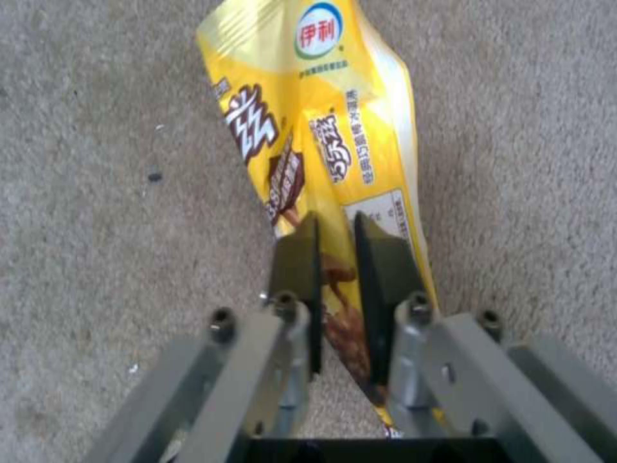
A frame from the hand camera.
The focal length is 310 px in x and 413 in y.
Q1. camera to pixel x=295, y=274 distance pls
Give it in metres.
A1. 0.100 metres

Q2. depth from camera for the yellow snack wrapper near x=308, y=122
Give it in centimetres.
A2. 13.3 centimetres

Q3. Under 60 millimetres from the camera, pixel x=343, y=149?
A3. no

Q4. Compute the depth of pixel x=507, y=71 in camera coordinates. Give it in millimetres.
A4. 155 millimetres

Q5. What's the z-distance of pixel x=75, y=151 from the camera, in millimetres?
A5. 152 millimetres

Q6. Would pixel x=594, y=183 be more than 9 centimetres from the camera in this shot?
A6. yes

